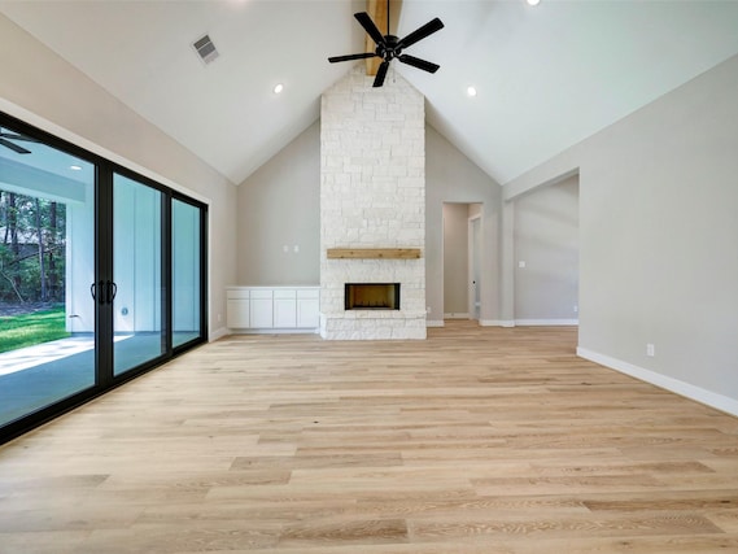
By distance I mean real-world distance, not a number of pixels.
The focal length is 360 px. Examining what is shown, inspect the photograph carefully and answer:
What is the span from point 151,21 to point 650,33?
406 cm

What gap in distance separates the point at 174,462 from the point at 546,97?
5.12 m

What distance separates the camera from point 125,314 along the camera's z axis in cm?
366

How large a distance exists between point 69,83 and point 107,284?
1.58 meters

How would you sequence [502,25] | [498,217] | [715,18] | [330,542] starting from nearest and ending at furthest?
1. [330,542]
2. [715,18]
3. [502,25]
4. [498,217]

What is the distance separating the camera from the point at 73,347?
308 centimetres

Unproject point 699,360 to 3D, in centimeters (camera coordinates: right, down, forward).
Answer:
(277, 70, 303)

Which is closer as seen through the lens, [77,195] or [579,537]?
[579,537]

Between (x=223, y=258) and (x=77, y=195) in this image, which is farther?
(x=223, y=258)

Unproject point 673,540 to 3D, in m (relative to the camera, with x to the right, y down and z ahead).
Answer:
(1.20, 1.04, 1.42)

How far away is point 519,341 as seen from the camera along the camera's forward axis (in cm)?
549

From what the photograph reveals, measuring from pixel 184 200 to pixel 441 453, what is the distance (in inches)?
171

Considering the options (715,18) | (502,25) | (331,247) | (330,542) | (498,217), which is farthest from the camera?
(498,217)

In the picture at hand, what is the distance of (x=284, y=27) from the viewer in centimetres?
390

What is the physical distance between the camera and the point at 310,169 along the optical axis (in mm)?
6748

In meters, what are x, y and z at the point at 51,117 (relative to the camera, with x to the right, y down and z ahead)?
(-2.23, -1.12, 2.46)

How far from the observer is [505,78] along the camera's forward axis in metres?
4.57

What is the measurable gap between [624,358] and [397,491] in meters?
3.38

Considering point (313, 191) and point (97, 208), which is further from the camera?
point (313, 191)

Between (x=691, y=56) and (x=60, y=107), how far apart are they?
4.90 m

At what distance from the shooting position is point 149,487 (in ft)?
5.66

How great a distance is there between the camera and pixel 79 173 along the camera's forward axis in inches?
115

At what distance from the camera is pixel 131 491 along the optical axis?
5.55 ft
